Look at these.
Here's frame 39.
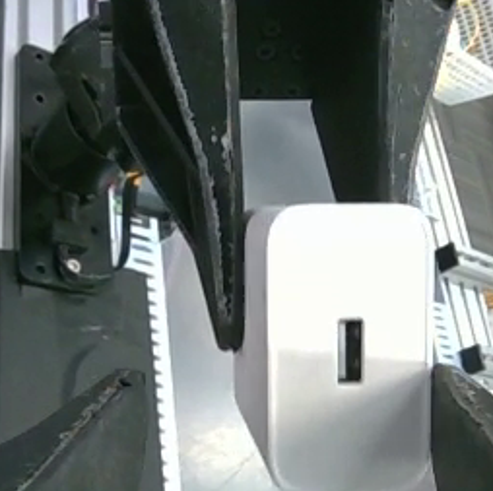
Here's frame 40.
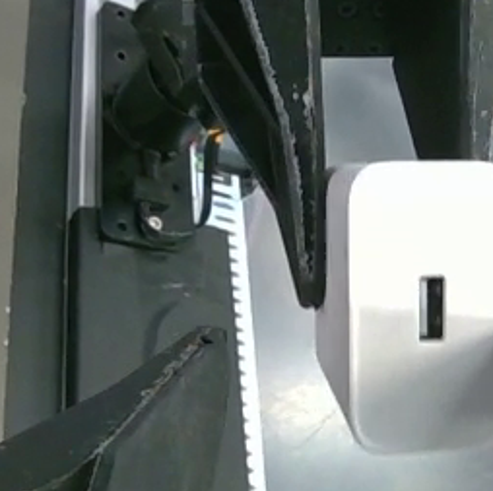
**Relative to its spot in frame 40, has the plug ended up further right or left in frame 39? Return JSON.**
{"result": "left"}

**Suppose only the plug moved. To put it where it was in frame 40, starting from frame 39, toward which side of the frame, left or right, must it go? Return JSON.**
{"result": "right"}

